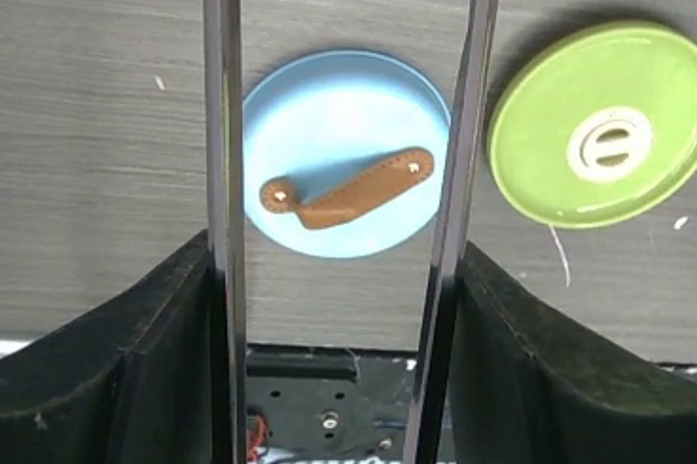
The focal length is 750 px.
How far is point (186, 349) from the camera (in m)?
0.106
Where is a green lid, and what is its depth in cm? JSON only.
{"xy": [605, 124], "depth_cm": 36.1}
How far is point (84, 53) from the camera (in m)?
0.325
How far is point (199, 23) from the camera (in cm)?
32.2
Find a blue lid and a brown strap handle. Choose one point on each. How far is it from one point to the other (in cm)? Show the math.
Blue lid: pixel (336, 110), depth ≈ 32.8 cm
Brown strap handle: pixel (374, 186), depth ≈ 34.1 cm
Offset in the image plane ≈ 3.8 cm
Depth offset = 34.1 − 32.8 = 1.3 cm
Distance = √(offset in the image plane² + depth offset²) = √(3.8² + 1.3²) = 4.0 cm
